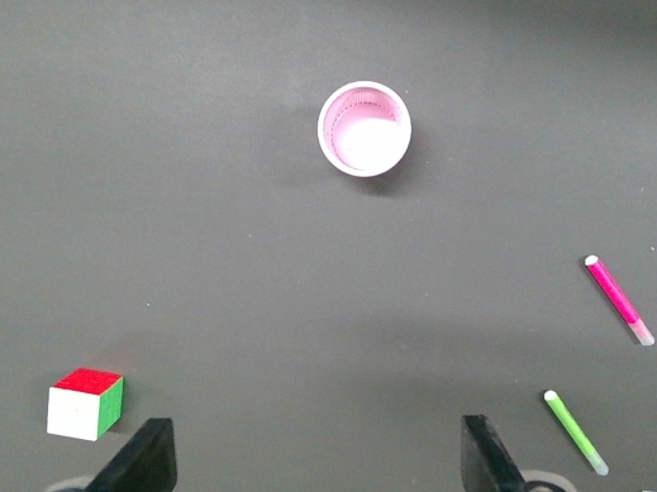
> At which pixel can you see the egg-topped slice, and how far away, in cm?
I don't see any egg-topped slice in this image.
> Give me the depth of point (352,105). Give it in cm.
About 55.6 centimeters.
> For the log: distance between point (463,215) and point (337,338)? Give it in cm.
roughly 21.4 centimeters
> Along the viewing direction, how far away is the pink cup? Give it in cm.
Depth: 56.4 centimeters.
